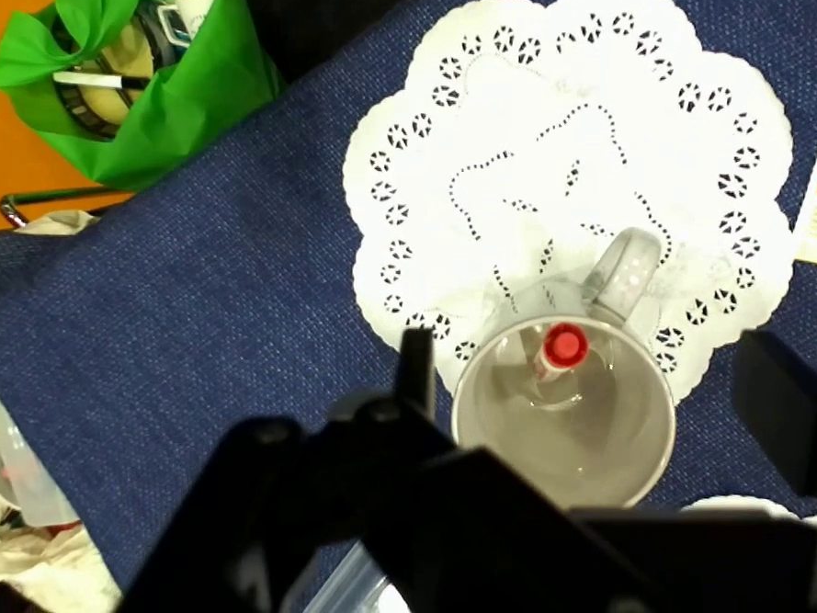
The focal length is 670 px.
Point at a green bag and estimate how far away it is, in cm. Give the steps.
Position in the image: (169, 88)
Edges: (21, 120), (255, 31)
Apparent span = √((255 − 21)² + (120 − 31)²) = 250 px
Physical span ≈ 33.4 cm
Distance = focal length × physical span ÷ apparent span = 670 × 33.4 ÷ 250 = 89.5 cm
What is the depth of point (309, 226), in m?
0.40
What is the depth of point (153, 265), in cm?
41.3
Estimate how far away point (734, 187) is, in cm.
36.0
